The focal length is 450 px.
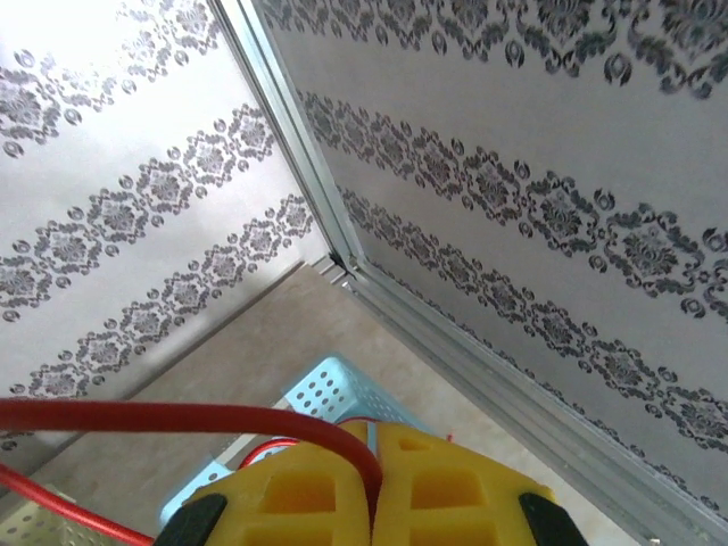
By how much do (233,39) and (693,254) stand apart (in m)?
0.45

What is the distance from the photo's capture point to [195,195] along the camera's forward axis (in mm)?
528

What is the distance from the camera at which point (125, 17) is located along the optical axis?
41.0 cm

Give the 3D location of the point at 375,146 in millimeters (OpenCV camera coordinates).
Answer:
(11, -129, 439)

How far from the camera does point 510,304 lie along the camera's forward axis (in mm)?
429

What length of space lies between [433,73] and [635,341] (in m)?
0.24

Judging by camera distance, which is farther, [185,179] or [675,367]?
[185,179]

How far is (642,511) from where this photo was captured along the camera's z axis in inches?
14.96

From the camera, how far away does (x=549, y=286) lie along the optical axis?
1.180 feet

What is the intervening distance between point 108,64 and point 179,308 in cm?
29.5

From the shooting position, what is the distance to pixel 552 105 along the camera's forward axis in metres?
0.25

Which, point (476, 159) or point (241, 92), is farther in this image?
point (241, 92)

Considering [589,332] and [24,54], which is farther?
[24,54]

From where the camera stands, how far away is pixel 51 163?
0.43 m

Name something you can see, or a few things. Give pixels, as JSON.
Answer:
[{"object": "red cable", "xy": [171, 416]}]

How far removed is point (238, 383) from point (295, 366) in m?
0.07

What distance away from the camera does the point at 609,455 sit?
0.42 meters

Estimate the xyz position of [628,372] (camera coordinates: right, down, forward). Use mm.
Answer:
(208, 74, 348)
